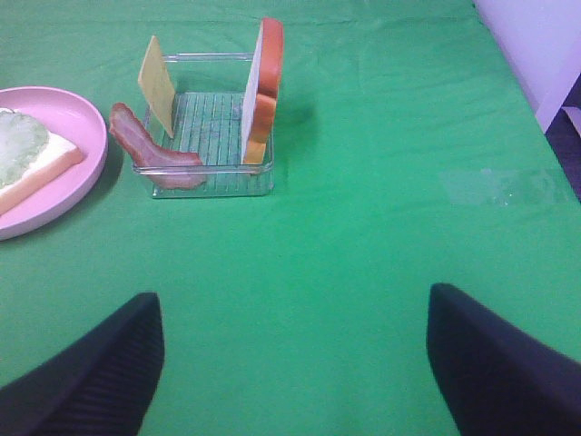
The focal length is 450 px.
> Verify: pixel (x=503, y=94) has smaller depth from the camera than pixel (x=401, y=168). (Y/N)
N
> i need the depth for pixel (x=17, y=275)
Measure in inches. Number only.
15.8
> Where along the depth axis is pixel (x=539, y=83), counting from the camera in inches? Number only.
22.9
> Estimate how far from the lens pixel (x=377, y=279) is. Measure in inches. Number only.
16.0
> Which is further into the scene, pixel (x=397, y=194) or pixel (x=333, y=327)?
pixel (x=397, y=194)
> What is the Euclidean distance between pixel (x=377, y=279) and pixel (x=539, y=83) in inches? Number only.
14.5
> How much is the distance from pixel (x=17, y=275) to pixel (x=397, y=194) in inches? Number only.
14.3
